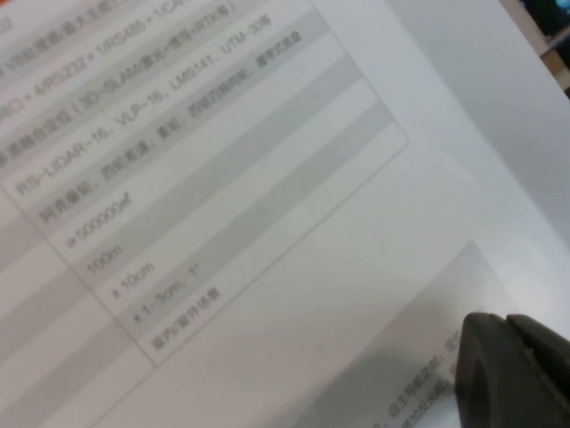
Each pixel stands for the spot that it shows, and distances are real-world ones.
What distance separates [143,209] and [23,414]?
0.045 meters

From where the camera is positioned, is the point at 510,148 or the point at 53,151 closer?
the point at 53,151

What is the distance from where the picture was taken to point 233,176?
4.88 inches

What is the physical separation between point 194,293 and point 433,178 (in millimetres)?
68

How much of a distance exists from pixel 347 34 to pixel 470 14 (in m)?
0.036

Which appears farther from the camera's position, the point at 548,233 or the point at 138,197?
the point at 548,233

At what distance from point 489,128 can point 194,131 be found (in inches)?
3.15

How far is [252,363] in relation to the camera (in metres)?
0.118

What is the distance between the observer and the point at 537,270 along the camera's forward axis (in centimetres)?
14.7

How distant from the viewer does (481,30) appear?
153 millimetres

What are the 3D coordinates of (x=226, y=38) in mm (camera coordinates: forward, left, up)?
(130, 14, 41)

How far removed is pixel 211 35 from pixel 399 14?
5.3 centimetres

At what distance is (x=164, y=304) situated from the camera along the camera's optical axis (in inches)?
4.52

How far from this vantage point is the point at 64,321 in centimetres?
10.8

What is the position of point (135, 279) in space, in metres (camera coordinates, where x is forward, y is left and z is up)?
(0.114, 0.031, -0.014)

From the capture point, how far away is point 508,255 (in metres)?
0.145

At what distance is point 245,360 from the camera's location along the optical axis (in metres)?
0.118

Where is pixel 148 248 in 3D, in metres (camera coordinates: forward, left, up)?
(0.116, 0.029, -0.007)

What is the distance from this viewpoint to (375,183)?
0.136 m
